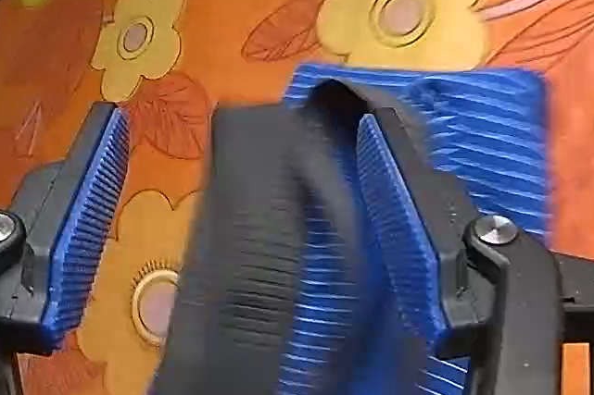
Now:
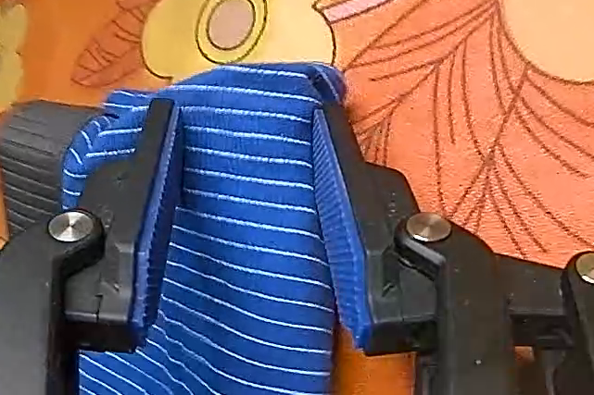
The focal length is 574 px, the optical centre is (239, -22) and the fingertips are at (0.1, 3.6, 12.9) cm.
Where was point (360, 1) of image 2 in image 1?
[506, 6]
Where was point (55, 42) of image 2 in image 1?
[218, 20]
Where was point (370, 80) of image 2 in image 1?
[515, 62]
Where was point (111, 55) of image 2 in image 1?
[284, 34]
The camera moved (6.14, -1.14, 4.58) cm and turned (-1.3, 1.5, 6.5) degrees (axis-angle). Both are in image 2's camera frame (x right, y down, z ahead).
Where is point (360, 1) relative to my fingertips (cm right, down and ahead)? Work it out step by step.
In image 1: (506, 6)
Lens distortion: too large to triangulate
Depth by eye ≈ 15.2 cm
Right of the camera = (x - centre x) * depth / focal length = (360 - 239) * 15.2 / 574 = 3.2 cm
Down from the camera = (y - centre y) * depth / focal length = (1 - (-22)) * 15.2 / 574 = 0.6 cm
From the fingertips = (right, down, depth) - fingertips = (3.2, 0.6, 15.2) - (0.1, 3.6, 12.9) = (3.1, -3.0, 2.3) cm
Is that point where the fingertips would close? no
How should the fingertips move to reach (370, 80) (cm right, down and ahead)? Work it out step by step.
In image 1: (515, 62)
Lens distortion: too large to triangulate
Depth by eye ≈ 14.0 cm
Right of the camera ≈ 3.3 cm
Down from the camera ≈ 2.6 cm
From the fingertips = (right, down, depth) - fingertips = (3.3, 2.6, 14.0) - (0.1, 3.6, 12.9) = (3.2, -1.0, 1.1) cm
Is that point where the fingertips would close? maybe
